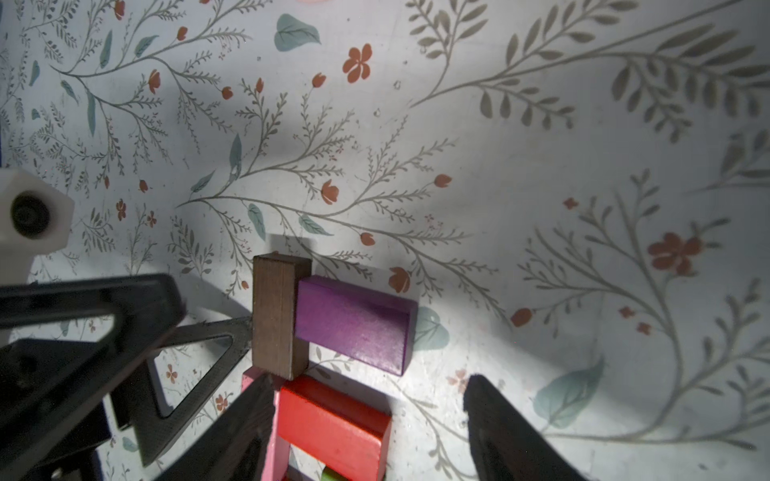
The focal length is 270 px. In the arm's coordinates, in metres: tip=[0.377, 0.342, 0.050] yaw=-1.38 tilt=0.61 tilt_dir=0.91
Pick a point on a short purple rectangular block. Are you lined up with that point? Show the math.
Short purple rectangular block: pixel (354, 325)
Where the gripper would land, going straight down: (398, 360)
Error right in the image: about -0.021 m
Error up in the image: about 0.011 m
Image right, in the arm's axes = (cos(yaw), sin(yaw)) = (cos(-1.38), sin(-1.38)) = (0.190, -0.982)
Image up, in the arm's axes = (-sin(yaw), cos(yaw)) = (0.982, 0.190)
Move = error right * image right + error up * image up = -0.021 * (0.190, -0.982) + 0.011 * (0.982, 0.190) = (0.007, 0.023) m
Target = tip + move = (0.377, 0.342) + (0.007, 0.023) = (0.384, 0.365) m
Length of the move = sqrt(0.007^2 + 0.023^2) = 0.024 m
Lined up (within 0.02 m)? 0.024 >= 0.02, so no
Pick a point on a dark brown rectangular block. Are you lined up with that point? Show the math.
Dark brown rectangular block: pixel (277, 317)
Where the gripper would land, going straight down: (398, 360)
Error right in the image: about -0.069 m
Error up in the image: about 0.008 m
Image right, in the arm's axes = (cos(yaw), sin(yaw)) = (cos(-1.38), sin(-1.38)) = (0.190, -0.982)
Image up, in the arm's axes = (-sin(yaw), cos(yaw)) = (0.982, 0.190)
Move = error right * image right + error up * image up = -0.069 * (0.190, -0.982) + 0.008 * (0.982, 0.190) = (-0.005, 0.069) m
Target = tip + move = (0.377, 0.342) + (-0.005, 0.069) = (0.372, 0.411) m
Length of the move = sqrt((-0.005)^2 + 0.069^2) = 0.069 m
Lined up (within 0.02 m)? 0.069 >= 0.02, so no
